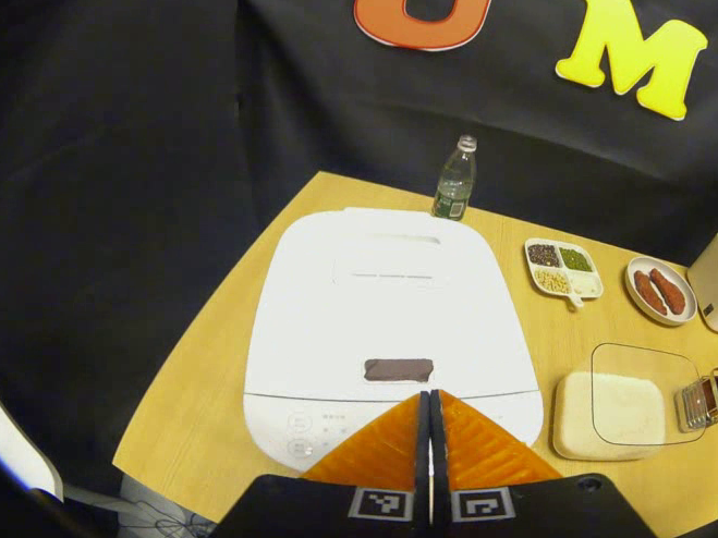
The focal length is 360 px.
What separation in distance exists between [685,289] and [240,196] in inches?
44.20

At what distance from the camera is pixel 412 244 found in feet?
1.078

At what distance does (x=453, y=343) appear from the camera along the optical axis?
23.9 cm

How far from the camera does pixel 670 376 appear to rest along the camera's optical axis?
31.8 centimetres

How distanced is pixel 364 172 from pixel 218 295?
47.4 centimetres

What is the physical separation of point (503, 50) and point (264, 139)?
0.595m

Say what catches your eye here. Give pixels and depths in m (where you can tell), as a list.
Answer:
- white rice cooker [389,318]: 0.258 m
- clear rice container [629,400]
- wire chopstick holder [705,400]
- water bottle [455,176]
- wooden table [193,416]: 0.349 m

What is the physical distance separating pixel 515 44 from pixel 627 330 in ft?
2.135

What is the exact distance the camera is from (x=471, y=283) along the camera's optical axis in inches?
11.26

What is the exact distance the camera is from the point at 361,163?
77.0 centimetres

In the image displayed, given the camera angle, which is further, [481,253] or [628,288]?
[628,288]

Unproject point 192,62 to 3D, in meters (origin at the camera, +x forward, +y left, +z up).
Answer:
(0.542, 0.384, 0.458)

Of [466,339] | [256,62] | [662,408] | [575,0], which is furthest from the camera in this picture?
[256,62]

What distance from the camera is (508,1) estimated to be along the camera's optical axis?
1.389 feet

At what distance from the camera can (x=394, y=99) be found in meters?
0.642

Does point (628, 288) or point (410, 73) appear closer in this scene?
point (628, 288)

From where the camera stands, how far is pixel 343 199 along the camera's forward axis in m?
0.678

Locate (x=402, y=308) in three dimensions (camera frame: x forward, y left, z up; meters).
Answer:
(0.265, -0.033, -0.035)
